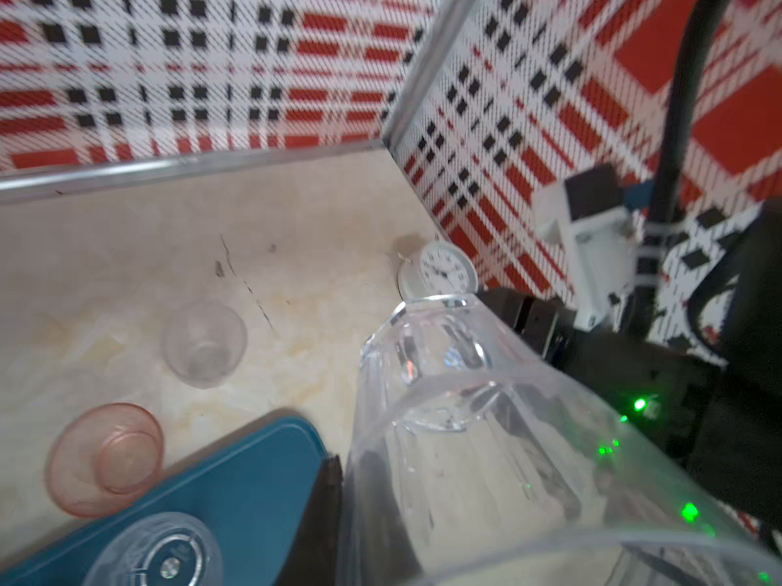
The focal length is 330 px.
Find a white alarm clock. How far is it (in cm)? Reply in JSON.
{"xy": [437, 271], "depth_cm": 48.9}
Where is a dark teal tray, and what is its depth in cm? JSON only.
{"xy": [244, 491], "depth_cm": 32.9}
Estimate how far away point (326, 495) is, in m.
0.078
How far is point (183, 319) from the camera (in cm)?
38.2
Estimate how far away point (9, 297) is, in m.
0.333
